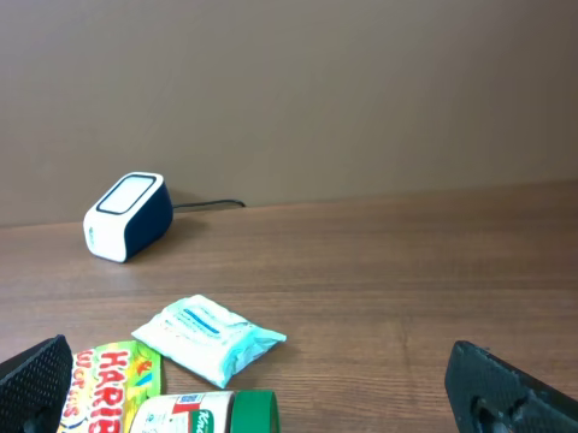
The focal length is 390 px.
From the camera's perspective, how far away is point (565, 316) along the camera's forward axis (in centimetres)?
35.4

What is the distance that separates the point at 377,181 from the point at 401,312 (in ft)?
0.90

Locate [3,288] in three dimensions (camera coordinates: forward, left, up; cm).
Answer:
(49.6, 38.7, -9.7)

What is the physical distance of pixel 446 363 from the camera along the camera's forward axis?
0.32 meters

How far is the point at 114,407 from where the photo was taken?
0.28 m

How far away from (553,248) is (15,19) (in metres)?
0.75

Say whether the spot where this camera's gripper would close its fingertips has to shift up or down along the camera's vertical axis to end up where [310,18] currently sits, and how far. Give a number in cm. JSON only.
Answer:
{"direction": "up", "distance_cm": 29.2}

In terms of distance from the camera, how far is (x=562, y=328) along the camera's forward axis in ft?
1.12

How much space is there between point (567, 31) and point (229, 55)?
0.42m

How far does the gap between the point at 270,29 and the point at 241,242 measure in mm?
288

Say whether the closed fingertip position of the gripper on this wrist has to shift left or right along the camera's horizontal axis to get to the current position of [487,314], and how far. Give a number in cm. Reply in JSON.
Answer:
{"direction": "right", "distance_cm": 18.6}

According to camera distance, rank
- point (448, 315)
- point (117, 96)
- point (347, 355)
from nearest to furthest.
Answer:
point (347, 355), point (448, 315), point (117, 96)

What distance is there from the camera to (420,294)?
40.1cm

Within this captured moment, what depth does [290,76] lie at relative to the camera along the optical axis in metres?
0.54

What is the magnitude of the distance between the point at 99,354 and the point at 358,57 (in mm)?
465

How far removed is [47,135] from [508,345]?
0.68 m

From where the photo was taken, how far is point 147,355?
33.9 cm

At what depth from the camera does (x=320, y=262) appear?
0.47m

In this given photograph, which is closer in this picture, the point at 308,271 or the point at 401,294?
the point at 401,294

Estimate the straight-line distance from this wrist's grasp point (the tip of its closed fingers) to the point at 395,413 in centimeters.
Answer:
23.4

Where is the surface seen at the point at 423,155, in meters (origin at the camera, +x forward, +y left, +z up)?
(0.587, -0.195, 0.089)

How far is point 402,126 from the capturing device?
56.8 cm

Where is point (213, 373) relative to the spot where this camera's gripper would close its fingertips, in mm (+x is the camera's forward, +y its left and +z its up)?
(208, 52, -89)

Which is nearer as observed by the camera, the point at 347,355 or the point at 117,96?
the point at 347,355

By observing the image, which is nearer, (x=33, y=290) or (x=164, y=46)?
(x=33, y=290)

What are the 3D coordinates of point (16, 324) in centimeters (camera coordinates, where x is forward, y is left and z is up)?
(42.2, 31.3, -12.4)

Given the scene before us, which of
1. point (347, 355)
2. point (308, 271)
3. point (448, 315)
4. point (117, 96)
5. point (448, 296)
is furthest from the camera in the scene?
point (117, 96)
